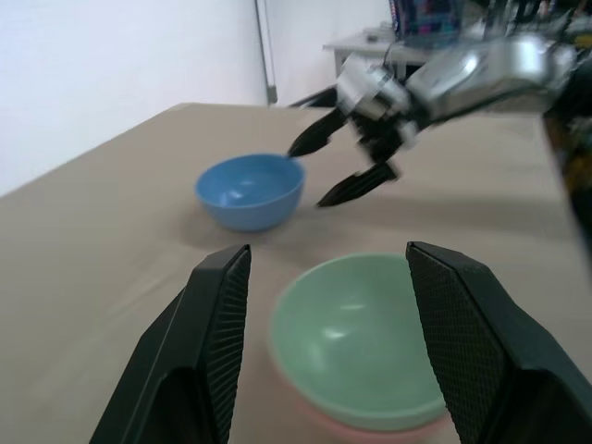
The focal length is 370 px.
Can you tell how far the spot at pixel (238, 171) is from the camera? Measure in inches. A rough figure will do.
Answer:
approx. 19 inches
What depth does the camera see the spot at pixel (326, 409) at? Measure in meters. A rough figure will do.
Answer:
approx. 0.19 meters
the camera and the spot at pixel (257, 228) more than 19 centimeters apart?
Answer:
yes
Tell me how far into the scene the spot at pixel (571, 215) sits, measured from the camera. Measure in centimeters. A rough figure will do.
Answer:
approx. 41 centimeters
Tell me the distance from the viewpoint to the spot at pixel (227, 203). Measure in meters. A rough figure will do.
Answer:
approx. 0.47 meters
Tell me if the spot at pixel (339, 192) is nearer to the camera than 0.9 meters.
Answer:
yes
